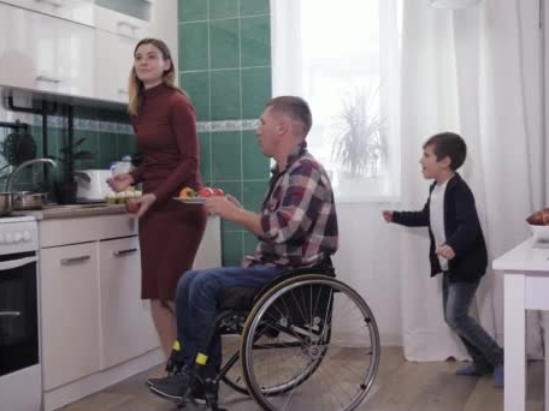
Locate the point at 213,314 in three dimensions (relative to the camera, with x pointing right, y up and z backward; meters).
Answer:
(-0.20, -0.36, -2.46)

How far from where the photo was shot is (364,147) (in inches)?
154

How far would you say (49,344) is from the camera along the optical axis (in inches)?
110

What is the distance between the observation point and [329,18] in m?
3.99

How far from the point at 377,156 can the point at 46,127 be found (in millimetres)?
1681

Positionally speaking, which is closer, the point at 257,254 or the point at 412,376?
the point at 257,254

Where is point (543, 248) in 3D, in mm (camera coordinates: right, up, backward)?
(689, -109, -1904)

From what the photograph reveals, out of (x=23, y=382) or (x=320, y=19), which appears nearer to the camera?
(x=23, y=382)

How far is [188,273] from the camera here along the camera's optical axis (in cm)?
265

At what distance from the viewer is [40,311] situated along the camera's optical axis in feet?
9.01

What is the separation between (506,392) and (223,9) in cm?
312

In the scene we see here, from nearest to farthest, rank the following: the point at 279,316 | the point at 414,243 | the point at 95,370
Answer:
1. the point at 279,316
2. the point at 95,370
3. the point at 414,243

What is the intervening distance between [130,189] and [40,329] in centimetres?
97

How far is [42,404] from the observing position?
277 centimetres

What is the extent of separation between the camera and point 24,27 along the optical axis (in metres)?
2.96

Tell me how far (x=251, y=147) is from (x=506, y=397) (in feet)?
8.95

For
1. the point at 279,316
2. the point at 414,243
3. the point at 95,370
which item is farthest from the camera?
the point at 414,243

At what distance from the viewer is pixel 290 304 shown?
2.42m

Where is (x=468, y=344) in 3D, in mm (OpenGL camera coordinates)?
(869, -621, -3318)

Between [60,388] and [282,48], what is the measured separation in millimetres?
2158

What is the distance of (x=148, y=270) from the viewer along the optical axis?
300 cm

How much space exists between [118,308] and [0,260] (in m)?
0.74

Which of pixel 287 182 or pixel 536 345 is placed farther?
pixel 536 345
